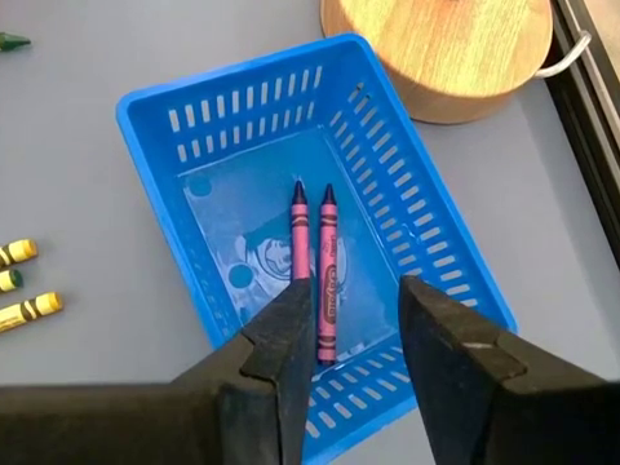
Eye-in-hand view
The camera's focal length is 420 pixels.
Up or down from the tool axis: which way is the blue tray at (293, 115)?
Up.
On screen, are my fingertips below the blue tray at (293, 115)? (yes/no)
Yes.
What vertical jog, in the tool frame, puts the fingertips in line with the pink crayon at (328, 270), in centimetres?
Down by 3.6 centimetres.
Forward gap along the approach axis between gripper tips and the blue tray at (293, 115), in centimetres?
12.9 centimetres.
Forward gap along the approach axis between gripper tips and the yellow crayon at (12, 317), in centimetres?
5.7 centimetres.
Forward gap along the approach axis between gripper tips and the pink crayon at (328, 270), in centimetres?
9.2 centimetres.
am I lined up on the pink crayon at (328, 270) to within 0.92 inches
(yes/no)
No.
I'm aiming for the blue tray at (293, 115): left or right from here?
Left.
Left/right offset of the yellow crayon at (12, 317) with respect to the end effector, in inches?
Left by 5.4 inches.
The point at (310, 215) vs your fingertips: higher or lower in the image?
Higher.
